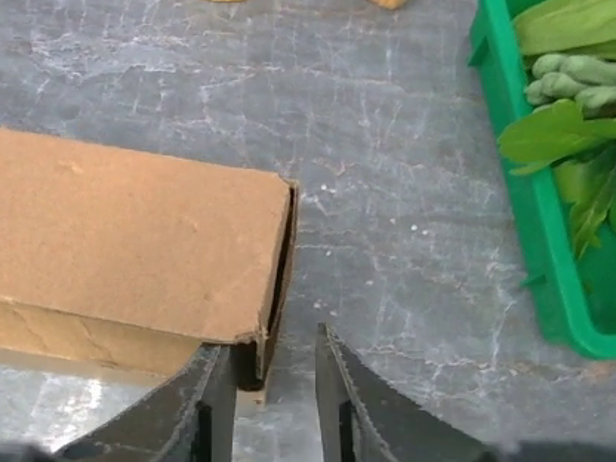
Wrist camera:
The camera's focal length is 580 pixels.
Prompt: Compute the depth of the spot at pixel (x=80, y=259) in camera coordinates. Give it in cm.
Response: About 14.1 centimeters from the camera.

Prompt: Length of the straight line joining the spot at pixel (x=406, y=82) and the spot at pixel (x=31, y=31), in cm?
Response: ~25.2 centimeters

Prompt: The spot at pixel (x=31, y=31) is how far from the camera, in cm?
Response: 38.6 centimeters.

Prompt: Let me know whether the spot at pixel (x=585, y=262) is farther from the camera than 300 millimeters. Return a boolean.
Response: true

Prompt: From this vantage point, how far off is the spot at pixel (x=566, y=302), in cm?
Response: Depth: 28.6 centimeters.

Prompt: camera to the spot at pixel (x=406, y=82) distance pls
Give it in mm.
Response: Roughly 393 millimeters.

